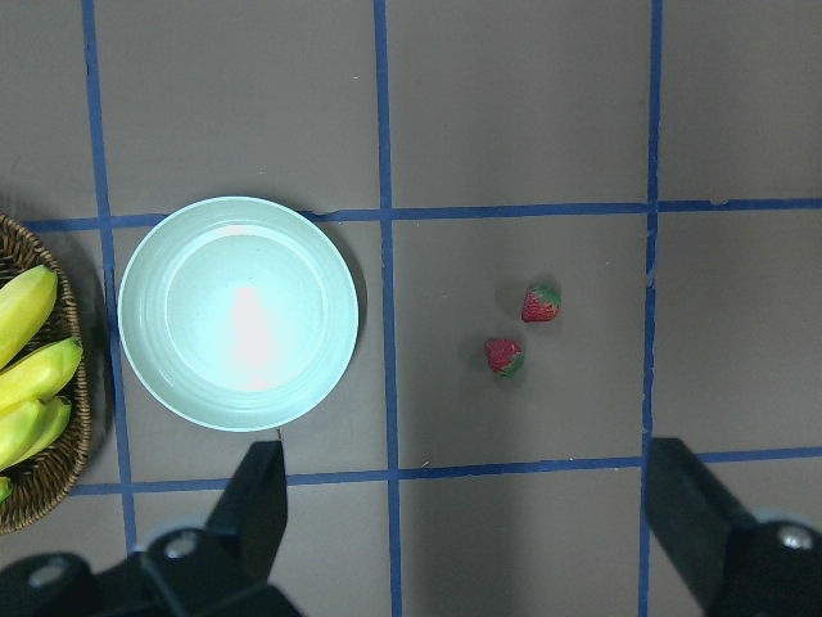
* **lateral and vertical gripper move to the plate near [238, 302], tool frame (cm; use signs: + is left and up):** 17.6, -3.2
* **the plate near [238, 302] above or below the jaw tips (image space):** above
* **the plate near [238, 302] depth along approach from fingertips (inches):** 13.9
